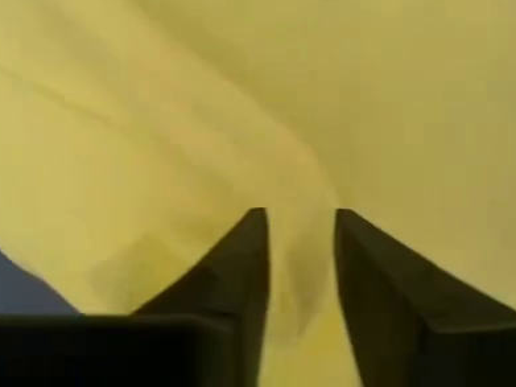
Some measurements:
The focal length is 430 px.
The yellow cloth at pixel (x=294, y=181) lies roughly 0.049 m from the fingertips.
